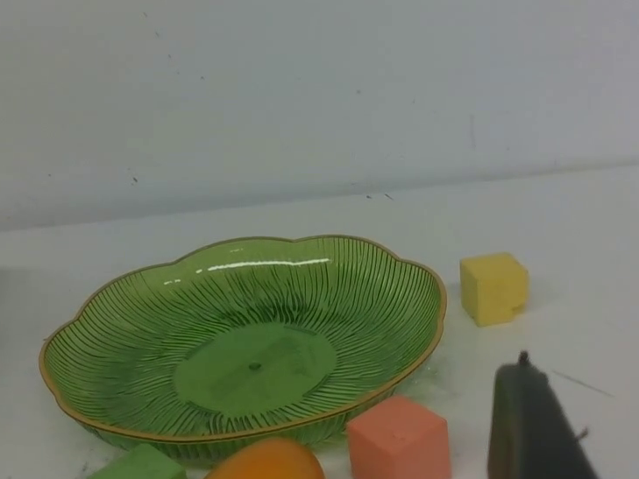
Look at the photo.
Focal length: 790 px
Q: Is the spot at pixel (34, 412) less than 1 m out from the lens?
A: Yes
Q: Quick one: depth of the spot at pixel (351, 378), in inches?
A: Approx. 19.0 in
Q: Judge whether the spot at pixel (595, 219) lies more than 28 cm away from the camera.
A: Yes
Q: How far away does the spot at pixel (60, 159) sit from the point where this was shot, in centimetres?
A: Approx. 79.3 cm
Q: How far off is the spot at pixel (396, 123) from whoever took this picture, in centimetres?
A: Approx. 77.1 cm
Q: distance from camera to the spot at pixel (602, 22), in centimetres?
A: Approx. 72.4 cm
